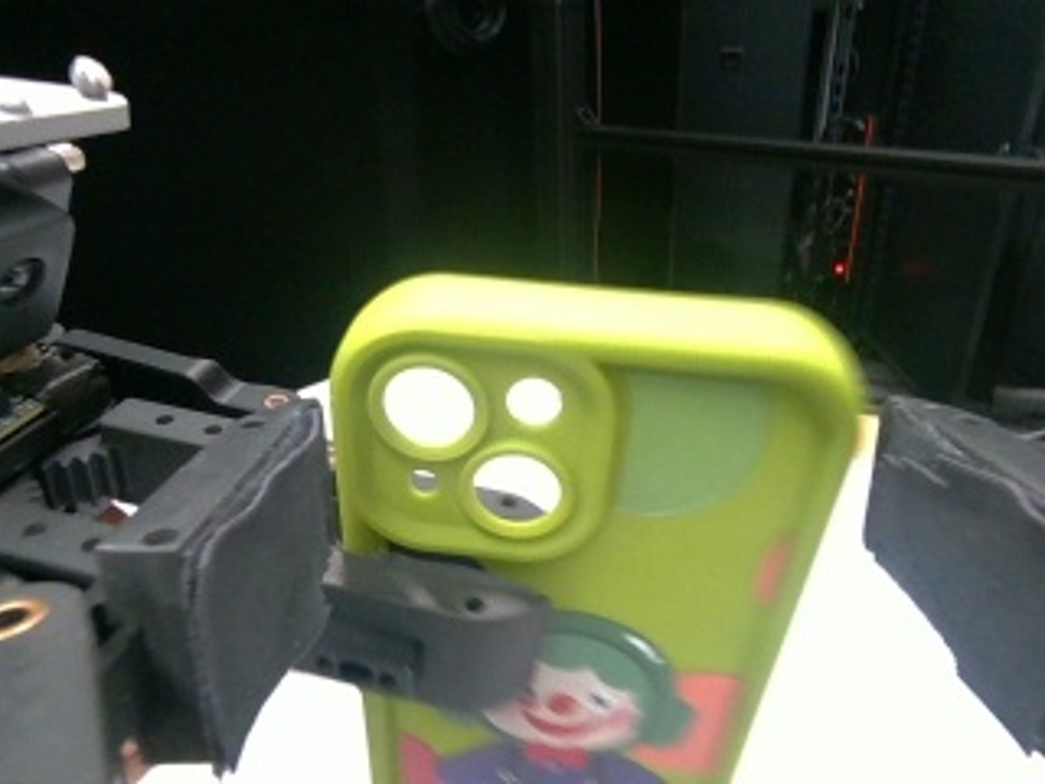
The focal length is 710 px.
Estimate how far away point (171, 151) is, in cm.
88.2
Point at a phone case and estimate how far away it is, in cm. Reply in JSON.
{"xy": [599, 432], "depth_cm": 8.1}
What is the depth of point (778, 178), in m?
1.466
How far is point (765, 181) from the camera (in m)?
1.481
